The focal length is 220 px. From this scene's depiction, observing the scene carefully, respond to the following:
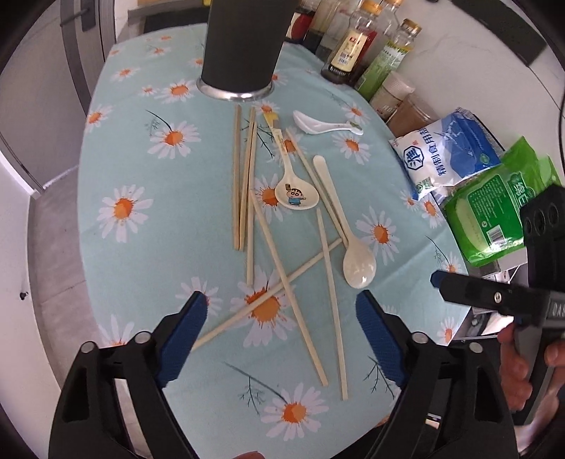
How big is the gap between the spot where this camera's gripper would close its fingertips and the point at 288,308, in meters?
0.058

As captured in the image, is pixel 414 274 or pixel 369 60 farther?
pixel 369 60

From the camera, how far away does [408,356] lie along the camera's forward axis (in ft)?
0.215

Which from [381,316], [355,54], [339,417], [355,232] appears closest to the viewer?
[381,316]

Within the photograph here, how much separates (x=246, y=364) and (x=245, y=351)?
0.037ft

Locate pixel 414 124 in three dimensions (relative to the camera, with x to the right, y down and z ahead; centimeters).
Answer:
(21.7, -18.6, 27.9)

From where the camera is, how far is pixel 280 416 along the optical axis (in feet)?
0.471

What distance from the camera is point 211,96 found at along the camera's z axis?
0.246m

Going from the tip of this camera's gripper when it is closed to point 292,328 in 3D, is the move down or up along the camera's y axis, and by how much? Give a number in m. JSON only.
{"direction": "down", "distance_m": 0.045}

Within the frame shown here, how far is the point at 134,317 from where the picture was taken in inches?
5.56

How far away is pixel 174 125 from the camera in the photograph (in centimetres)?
21.5

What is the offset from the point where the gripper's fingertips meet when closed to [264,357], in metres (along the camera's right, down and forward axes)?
(-0.016, 0.066, 0.031)

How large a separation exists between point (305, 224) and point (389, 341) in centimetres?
15.3

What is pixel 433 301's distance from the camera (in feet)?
0.759

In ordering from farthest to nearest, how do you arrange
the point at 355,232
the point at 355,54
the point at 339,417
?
the point at 355,54
the point at 355,232
the point at 339,417

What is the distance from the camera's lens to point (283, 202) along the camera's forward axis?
20.6 cm

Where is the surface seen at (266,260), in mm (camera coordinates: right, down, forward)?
(-16, 21, 192)

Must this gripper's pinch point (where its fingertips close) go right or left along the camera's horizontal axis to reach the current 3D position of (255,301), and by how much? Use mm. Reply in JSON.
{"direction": "left", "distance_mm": 24}

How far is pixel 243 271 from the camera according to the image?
0.183 metres

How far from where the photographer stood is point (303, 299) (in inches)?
7.39

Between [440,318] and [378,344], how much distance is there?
0.755ft

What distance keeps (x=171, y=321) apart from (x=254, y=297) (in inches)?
3.89

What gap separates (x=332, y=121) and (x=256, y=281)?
0.845ft

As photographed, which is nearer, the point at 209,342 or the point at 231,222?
the point at 209,342

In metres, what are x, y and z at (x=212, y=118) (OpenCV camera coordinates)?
(-0.089, -0.147, 0.233)

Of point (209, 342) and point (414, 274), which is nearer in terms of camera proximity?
point (209, 342)

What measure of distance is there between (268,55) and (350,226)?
0.792ft
